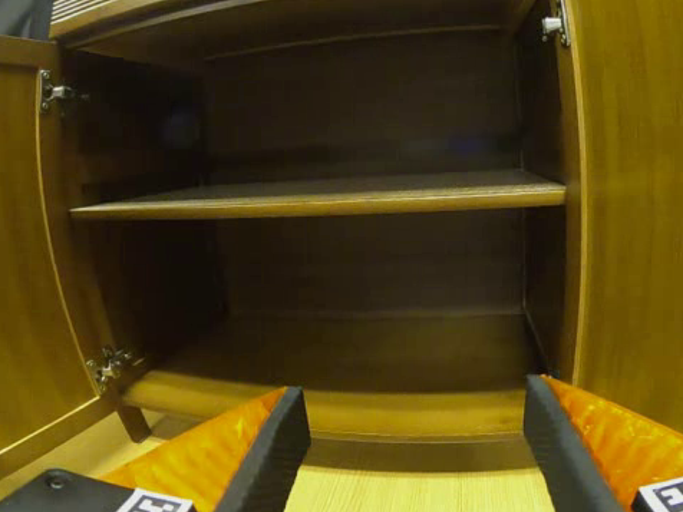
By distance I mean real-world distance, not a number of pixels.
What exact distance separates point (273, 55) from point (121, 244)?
0.421m

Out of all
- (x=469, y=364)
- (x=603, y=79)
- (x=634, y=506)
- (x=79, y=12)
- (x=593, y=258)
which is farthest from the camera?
(x=469, y=364)

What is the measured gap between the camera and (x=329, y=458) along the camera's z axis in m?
0.573

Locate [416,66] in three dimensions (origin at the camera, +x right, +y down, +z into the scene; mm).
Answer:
(112, -331, 647)

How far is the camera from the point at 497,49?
1.997 feet

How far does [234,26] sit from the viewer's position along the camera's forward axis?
1.562 feet

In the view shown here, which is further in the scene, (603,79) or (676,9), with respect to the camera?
(603,79)

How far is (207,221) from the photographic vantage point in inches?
31.70

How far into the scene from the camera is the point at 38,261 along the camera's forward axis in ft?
1.512

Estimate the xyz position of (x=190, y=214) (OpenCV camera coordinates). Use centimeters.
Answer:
(-15.0, -4.3, 43.6)

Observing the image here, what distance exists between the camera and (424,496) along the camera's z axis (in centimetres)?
47.4

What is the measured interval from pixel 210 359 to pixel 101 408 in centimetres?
19.7

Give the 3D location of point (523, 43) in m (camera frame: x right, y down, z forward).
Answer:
(0.241, -0.322, 0.521)

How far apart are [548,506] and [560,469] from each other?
1.426ft

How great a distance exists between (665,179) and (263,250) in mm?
701

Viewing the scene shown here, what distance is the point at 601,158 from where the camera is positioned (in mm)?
284

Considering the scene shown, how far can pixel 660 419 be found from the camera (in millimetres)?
208

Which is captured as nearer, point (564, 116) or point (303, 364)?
point (564, 116)

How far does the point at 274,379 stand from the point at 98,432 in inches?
13.77

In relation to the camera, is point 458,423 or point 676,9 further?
point 458,423

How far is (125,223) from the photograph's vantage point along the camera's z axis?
23.80 inches

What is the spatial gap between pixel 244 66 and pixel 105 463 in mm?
760

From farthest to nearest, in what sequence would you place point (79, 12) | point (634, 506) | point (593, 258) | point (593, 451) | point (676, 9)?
point (79, 12) > point (593, 258) > point (676, 9) > point (593, 451) > point (634, 506)
